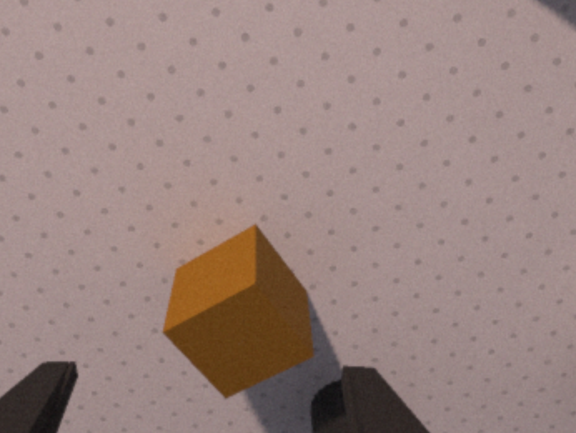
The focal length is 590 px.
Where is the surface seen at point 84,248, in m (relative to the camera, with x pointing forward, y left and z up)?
(0.164, 0.058, -0.009)

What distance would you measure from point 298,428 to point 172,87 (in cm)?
12.5

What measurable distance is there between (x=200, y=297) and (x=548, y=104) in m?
0.099

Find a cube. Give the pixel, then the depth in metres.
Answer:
[240,313], 0.143 metres

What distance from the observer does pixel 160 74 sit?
140 millimetres

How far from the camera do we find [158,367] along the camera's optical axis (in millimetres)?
187

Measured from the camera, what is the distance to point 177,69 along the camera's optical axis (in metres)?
0.140

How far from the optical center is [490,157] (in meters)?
0.155

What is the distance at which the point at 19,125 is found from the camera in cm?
14.5

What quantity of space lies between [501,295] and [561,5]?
0.271 feet

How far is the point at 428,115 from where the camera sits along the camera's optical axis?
0.488 feet

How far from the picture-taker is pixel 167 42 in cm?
13.7

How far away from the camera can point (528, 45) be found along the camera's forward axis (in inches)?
5.55

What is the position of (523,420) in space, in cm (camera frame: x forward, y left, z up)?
(20.6, -8.0, -7.0)

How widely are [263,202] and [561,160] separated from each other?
7.9cm
